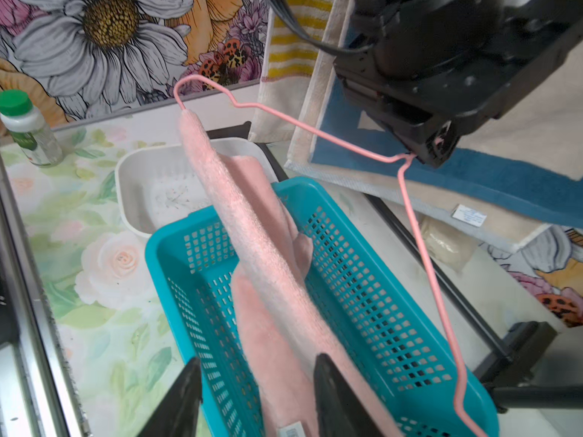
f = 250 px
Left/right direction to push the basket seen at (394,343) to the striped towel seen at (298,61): left.
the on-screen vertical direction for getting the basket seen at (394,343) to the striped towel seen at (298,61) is up
